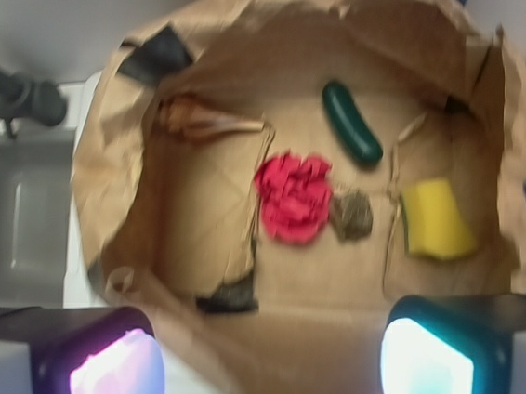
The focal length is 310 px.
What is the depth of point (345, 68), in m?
0.237
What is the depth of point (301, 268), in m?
0.242
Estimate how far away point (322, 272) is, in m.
0.241
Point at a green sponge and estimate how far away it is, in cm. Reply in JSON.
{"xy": [435, 219], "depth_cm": 20.7}
